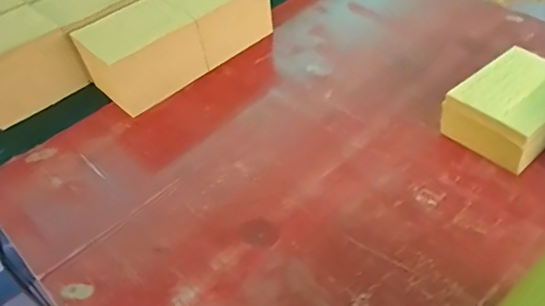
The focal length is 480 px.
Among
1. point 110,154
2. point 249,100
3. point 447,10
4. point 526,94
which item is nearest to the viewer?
point 526,94

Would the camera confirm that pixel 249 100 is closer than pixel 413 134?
No

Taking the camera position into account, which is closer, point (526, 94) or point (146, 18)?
point (526, 94)

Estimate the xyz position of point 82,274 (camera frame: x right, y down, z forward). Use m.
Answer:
(-0.225, 0.144, 0.573)

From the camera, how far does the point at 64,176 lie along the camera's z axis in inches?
26.84

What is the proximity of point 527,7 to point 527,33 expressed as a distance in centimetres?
179.6

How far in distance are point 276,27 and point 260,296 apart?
556 mm

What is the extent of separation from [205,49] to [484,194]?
0.478 metres

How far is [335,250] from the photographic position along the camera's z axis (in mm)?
576

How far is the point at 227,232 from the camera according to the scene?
61.0cm

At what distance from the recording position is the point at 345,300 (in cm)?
53.6

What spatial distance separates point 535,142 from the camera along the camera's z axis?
0.620 m

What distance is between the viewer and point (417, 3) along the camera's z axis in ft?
3.054

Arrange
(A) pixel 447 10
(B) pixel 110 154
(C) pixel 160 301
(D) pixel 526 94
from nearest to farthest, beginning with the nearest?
1. (C) pixel 160 301
2. (D) pixel 526 94
3. (B) pixel 110 154
4. (A) pixel 447 10

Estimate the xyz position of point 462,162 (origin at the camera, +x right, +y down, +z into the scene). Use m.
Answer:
(0.256, 0.012, 0.662)

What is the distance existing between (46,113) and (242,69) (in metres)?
0.343

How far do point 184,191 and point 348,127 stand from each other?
25.7 cm

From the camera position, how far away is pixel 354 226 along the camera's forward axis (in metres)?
0.597

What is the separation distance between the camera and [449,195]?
0.624 metres

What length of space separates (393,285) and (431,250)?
0.068 meters

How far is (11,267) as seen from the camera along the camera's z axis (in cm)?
118.6

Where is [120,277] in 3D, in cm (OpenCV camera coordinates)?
(-17.9, 14.7, 57.1)

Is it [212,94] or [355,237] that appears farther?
[212,94]
